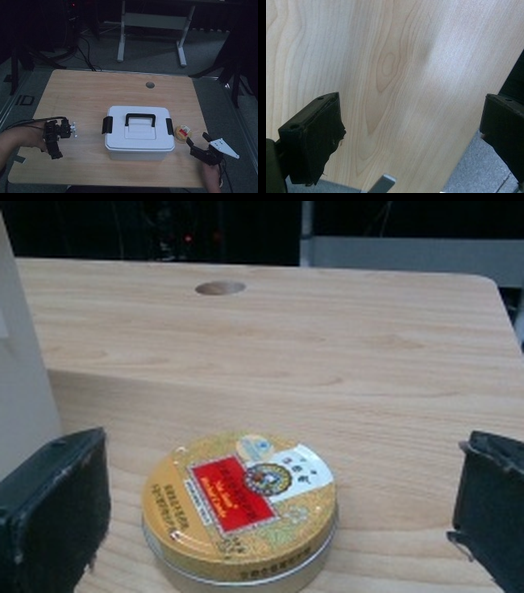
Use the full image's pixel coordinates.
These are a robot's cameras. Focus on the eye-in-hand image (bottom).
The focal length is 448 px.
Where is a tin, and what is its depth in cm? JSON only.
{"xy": [239, 505], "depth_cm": 15.7}
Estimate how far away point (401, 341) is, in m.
0.321
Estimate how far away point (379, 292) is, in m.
0.413
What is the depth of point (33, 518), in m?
0.067
